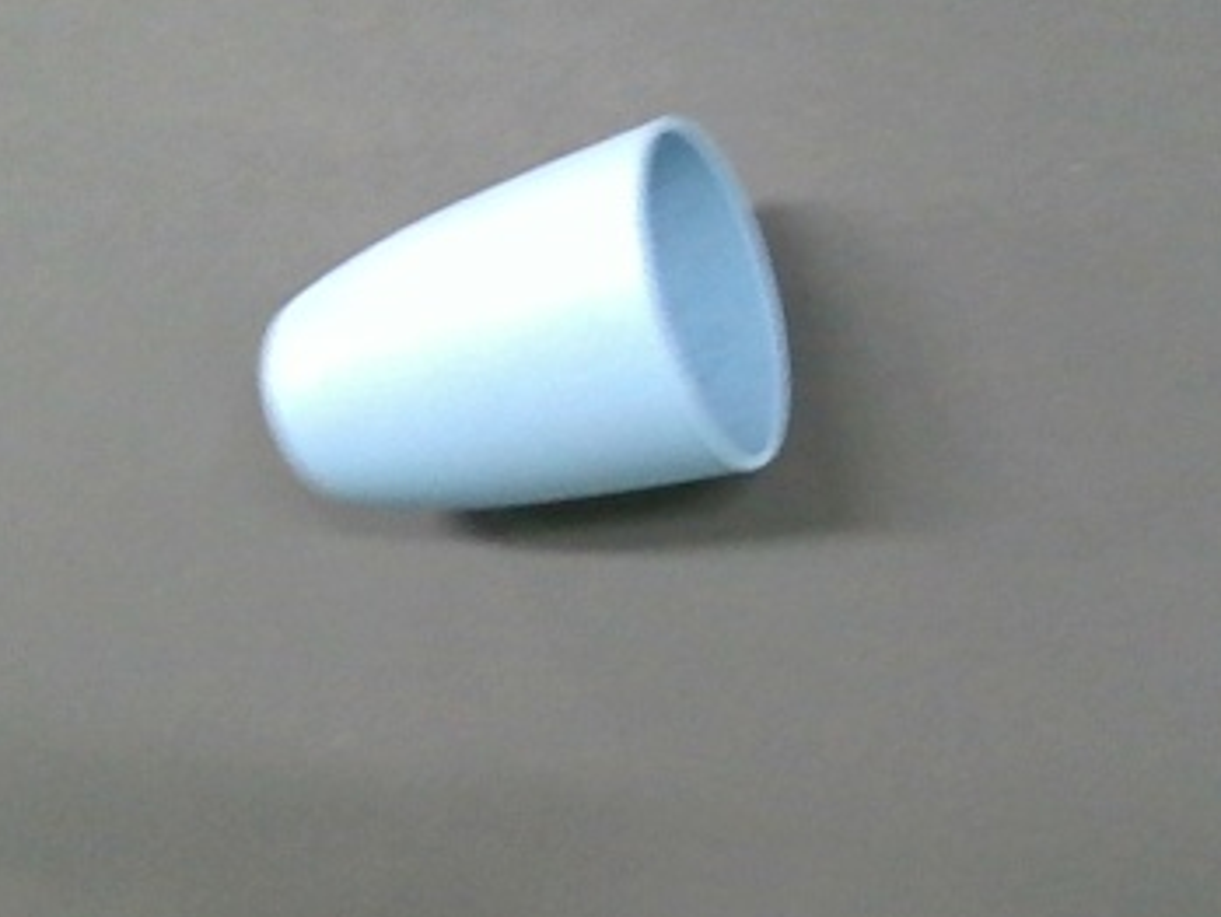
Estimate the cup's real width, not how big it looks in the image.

Approx. 6.7 centimeters

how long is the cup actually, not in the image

Approx. 11.9 centimeters

